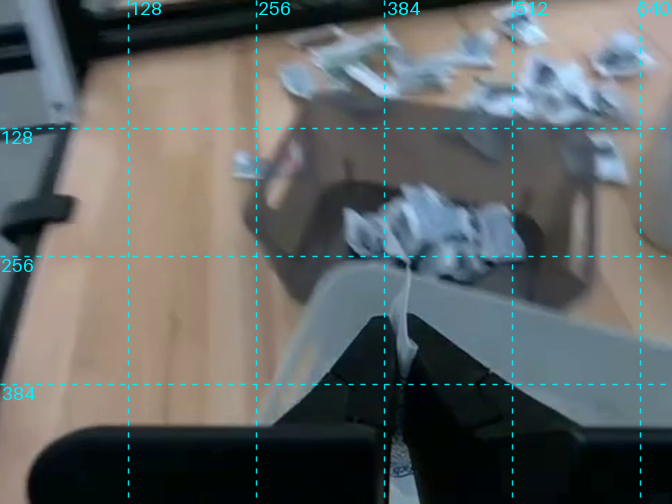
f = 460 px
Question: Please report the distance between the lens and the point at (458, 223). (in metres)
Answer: 0.331 m

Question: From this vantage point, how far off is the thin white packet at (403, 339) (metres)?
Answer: 0.090 m

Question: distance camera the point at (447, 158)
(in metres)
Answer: 0.345 m

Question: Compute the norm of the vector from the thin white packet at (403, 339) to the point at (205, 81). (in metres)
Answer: 0.469 m

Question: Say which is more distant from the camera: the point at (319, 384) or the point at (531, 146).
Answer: the point at (531, 146)

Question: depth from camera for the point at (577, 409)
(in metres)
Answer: 0.254 m

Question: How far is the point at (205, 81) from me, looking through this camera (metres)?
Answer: 0.487 m

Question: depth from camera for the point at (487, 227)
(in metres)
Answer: 0.334 m

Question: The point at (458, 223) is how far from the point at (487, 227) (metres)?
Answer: 0.023 m

